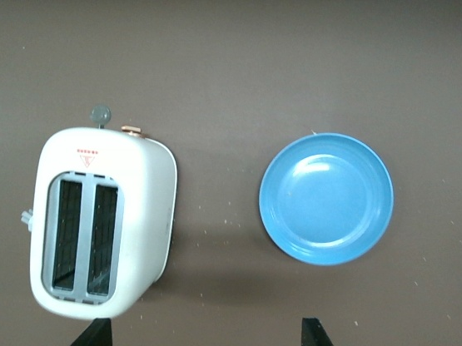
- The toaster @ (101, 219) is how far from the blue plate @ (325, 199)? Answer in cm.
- About 32.4 cm.
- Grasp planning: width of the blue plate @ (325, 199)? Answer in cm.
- It measures about 19.9 cm.
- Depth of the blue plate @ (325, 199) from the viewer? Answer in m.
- It's about 0.499 m away.
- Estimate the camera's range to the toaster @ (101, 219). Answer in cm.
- Its depth is about 38.4 cm.
